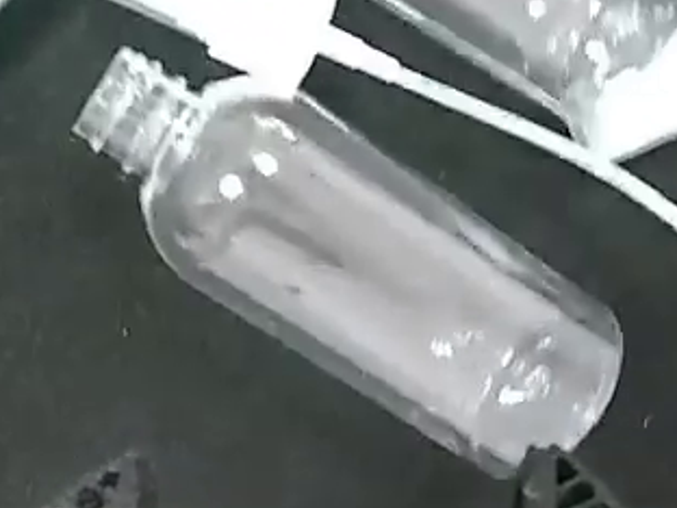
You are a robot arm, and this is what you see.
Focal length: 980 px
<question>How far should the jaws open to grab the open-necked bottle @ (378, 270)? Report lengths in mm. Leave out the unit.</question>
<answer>42</answer>
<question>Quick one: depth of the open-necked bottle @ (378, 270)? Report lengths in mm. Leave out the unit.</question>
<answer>191</answer>
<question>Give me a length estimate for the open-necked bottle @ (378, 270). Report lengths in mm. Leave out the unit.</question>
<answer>120</answer>
